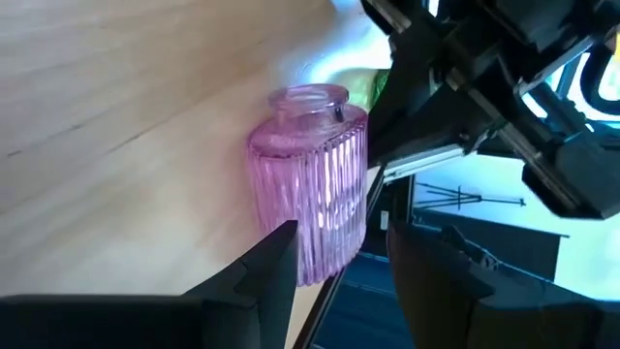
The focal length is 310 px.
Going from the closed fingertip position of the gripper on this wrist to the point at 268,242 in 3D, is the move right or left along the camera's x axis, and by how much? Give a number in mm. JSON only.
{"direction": "left", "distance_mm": 22}

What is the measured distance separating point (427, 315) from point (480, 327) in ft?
0.069

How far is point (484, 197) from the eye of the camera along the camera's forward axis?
2230 mm

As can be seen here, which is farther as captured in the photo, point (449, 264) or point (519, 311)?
point (449, 264)

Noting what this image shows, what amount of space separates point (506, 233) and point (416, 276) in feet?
8.380

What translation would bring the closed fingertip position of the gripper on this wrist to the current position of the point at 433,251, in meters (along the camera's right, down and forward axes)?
(0.021, 0.000, -0.030)

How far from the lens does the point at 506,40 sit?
155mm

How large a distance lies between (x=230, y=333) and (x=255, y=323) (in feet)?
0.041

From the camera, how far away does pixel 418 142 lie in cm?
17.9

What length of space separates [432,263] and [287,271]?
3.6cm

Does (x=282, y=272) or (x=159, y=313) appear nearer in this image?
(x=159, y=313)

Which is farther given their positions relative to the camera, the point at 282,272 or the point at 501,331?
the point at 282,272

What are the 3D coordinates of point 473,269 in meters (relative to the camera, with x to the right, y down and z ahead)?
(0.036, 0.021, 0.070)

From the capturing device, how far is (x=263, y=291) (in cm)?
6.0

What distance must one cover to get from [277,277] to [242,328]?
22 mm

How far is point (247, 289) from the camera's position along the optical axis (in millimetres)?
59

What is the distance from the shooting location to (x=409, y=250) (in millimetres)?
86

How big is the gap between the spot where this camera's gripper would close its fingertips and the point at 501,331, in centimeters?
6.2

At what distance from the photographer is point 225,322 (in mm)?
41

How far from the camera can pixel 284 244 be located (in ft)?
0.269

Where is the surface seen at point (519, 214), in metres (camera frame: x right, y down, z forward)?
(1.447, 0.260, 2.175)

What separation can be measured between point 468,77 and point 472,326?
143mm

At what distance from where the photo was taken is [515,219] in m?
2.185

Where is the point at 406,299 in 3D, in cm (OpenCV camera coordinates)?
(2.6, 3.4, 8.8)
